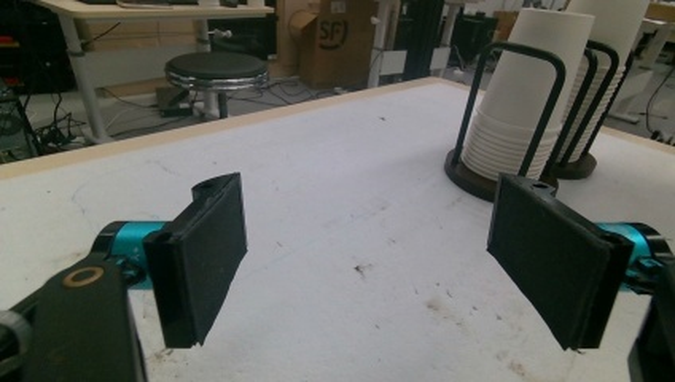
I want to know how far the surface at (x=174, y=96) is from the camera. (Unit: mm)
2010 millimeters

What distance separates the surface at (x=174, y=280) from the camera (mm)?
67 millimeters

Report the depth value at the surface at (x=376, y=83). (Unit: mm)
2340 millimeters

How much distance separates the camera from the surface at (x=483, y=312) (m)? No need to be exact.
0.21 meters

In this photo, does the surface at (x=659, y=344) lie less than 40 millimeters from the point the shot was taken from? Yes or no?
No

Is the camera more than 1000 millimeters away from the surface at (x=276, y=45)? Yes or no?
Yes

